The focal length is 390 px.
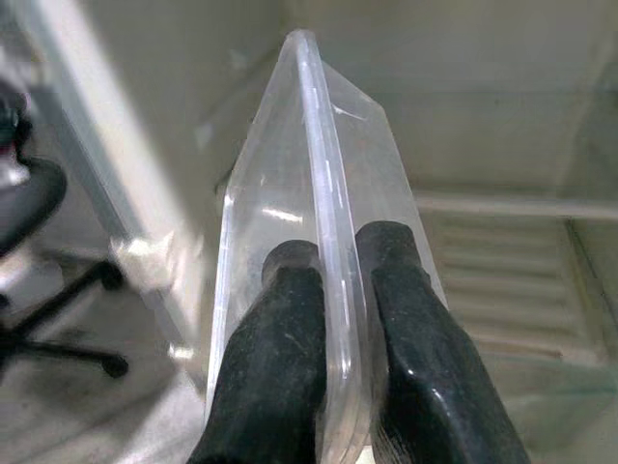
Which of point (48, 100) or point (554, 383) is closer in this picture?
point (48, 100)

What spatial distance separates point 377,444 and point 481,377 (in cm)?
2.5

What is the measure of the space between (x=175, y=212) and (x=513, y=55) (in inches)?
15.56

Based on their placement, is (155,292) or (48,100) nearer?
(48,100)

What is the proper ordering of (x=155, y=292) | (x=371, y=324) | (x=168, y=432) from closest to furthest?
(x=371, y=324)
(x=155, y=292)
(x=168, y=432)

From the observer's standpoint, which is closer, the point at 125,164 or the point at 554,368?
the point at 125,164

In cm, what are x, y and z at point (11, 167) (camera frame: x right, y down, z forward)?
(-56.4, -11.1, 73.1)

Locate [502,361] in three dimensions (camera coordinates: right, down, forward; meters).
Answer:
(0.189, 0.132, 0.379)

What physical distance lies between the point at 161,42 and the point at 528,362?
0.411 meters

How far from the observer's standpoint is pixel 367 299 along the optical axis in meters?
0.071

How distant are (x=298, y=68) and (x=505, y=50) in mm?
402

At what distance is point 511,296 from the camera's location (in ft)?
1.336

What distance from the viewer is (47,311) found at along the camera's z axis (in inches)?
37.99

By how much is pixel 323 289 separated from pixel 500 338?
369 mm

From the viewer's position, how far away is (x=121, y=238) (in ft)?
0.821

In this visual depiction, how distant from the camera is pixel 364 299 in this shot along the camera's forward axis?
0.072 metres

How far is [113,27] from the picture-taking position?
0.203m

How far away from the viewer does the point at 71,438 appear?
0.819m

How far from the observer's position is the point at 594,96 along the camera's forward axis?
1.423ft

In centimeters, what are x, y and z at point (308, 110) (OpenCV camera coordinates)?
(0.0, -3.0, 10.0)

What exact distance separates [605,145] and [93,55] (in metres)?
0.479

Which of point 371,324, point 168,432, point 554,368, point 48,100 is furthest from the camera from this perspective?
point 168,432

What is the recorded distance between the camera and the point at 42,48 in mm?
177
